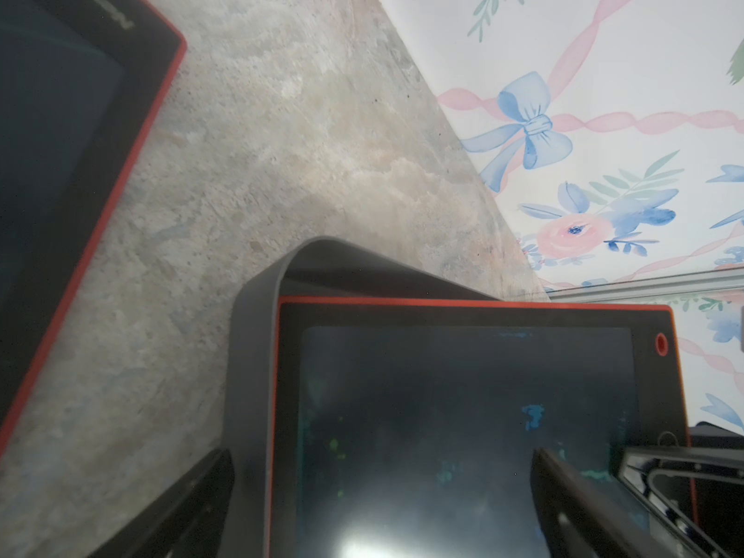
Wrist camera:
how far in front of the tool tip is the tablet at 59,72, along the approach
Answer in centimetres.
About 4.7 centimetres

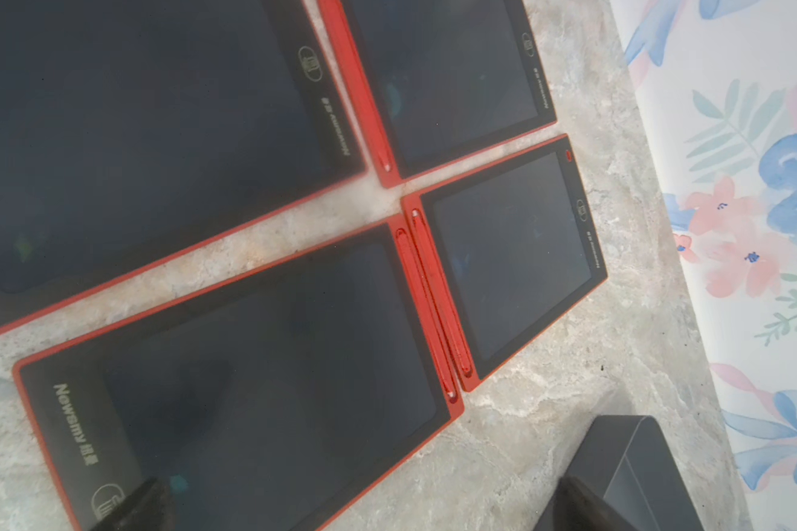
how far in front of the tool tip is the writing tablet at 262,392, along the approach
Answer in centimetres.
About 10.8 centimetres

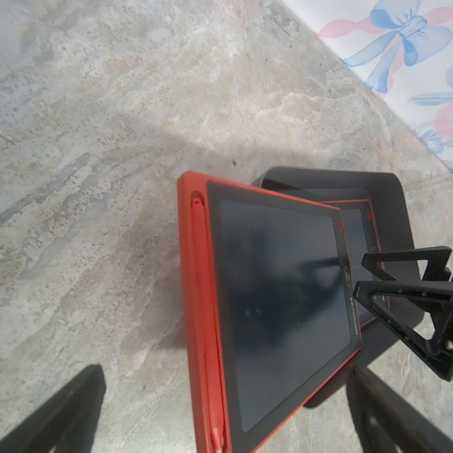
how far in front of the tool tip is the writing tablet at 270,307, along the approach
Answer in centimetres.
About 4.7 centimetres

